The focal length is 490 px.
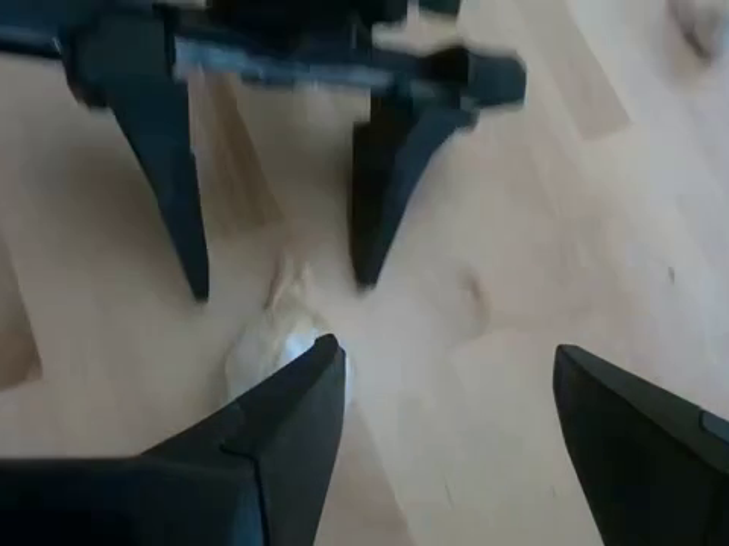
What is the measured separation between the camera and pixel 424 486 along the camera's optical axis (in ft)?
0.63

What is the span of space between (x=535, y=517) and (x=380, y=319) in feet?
0.35

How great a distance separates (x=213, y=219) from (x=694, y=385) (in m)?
0.25

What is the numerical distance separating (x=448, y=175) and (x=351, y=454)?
13.8cm

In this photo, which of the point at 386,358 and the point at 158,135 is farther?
the point at 386,358

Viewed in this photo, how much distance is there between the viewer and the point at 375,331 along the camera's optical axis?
20.7 cm

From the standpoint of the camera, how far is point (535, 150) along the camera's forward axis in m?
0.27

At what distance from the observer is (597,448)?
3.28 inches

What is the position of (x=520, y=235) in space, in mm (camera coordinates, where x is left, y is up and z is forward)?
(-79, 19, 244)

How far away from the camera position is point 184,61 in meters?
0.16

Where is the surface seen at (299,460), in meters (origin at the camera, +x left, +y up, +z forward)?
(0.009, -0.027, 0.073)

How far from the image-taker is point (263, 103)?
22.7cm

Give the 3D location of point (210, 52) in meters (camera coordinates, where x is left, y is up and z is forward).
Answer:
(0.048, 0.070, 0.160)

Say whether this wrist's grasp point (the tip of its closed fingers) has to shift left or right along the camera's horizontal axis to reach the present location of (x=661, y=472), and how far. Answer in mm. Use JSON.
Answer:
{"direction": "right", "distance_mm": 22}

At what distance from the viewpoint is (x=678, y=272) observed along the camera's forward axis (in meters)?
0.27

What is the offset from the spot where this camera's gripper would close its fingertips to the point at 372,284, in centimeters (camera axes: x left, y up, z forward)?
(1.7, 1.4, 10.0)

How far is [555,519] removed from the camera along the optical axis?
0.660 ft

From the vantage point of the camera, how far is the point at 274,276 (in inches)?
7.97

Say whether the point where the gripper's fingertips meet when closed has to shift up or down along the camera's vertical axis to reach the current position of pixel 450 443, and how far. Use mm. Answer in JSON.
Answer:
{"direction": "down", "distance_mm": 52}

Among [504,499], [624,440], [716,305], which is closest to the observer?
[624,440]

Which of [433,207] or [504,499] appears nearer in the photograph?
[504,499]

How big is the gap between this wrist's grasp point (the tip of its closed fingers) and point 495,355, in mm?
118

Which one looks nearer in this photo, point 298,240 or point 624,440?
point 624,440

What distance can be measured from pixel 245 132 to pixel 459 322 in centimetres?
12.6

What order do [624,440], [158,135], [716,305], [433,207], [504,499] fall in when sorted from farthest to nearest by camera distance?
1. [716,305]
2. [433,207]
3. [504,499]
4. [158,135]
5. [624,440]

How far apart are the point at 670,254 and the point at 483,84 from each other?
17.0cm

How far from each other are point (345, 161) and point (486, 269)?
83 millimetres
